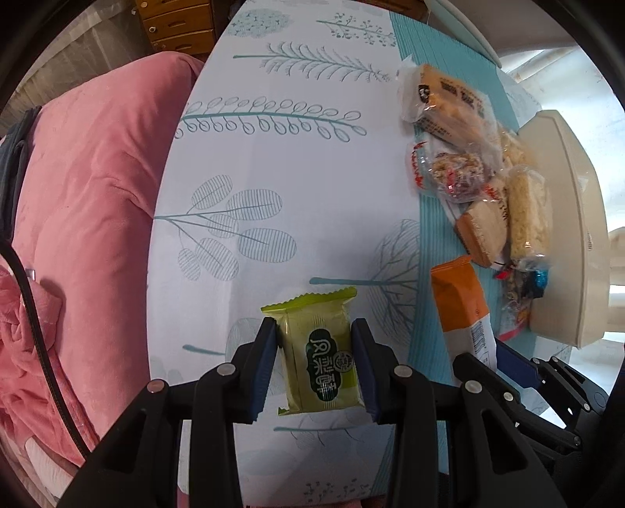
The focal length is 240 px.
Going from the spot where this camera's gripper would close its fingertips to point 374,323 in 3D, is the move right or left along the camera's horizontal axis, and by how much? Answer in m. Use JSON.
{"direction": "right", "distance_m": 0.047}

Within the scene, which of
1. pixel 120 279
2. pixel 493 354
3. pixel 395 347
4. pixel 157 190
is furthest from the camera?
pixel 157 190

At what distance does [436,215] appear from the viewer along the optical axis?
184 mm

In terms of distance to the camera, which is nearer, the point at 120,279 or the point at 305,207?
the point at 305,207

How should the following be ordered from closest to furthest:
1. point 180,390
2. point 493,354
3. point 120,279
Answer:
point 180,390, point 493,354, point 120,279

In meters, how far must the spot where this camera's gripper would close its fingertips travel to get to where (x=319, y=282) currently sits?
0.043

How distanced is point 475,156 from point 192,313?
265 mm

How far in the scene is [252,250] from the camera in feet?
0.527

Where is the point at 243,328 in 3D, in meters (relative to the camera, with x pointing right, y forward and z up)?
(-0.046, 0.157, -0.044)

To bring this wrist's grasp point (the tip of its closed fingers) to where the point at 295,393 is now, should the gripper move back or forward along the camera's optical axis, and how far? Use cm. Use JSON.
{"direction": "back", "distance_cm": 2.3}

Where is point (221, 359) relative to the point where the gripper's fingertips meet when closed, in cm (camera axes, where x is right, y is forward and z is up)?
(-6.3, 2.3, -3.2)

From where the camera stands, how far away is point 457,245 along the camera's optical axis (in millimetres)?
186

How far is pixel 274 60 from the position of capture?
0.170 meters

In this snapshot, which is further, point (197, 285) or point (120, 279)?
point (120, 279)

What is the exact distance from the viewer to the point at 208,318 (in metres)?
0.154

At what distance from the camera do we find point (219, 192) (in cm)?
15.9

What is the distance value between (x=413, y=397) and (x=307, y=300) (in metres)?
0.069

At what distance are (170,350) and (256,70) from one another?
0.827 ft

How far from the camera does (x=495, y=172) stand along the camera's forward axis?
16.9 cm

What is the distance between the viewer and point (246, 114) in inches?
6.47

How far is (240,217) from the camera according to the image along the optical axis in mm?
161

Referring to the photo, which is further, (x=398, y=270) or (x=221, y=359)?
(x=398, y=270)

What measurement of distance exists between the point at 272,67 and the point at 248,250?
0.585 feet

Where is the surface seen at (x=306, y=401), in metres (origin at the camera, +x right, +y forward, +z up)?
(-0.002, 0.106, -0.068)

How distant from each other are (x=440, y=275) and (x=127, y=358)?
0.413 m

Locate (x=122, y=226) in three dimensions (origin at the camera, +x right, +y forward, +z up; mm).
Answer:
(-287, 280, 59)

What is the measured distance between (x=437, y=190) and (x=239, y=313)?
184 millimetres
